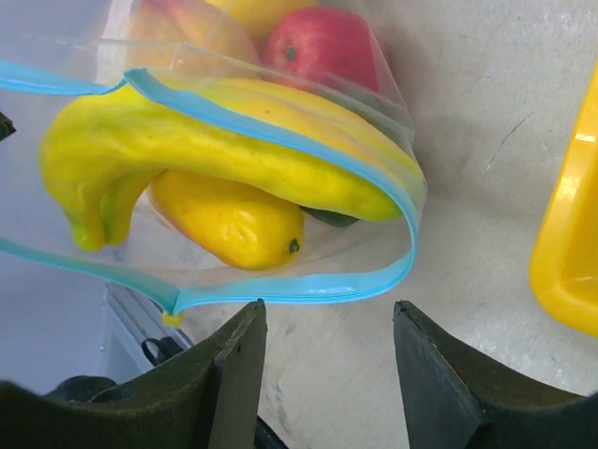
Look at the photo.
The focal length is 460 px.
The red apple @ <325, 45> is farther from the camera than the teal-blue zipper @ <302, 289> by 59 mm.
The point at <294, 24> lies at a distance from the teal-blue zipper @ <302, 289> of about 157 mm.
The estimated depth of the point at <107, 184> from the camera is 207 mm.
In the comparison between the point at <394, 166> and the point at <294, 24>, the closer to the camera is the point at <394, 166>.
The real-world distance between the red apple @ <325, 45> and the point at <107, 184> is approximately 136 mm.
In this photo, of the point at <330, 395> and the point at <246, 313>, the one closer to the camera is the point at <246, 313>.
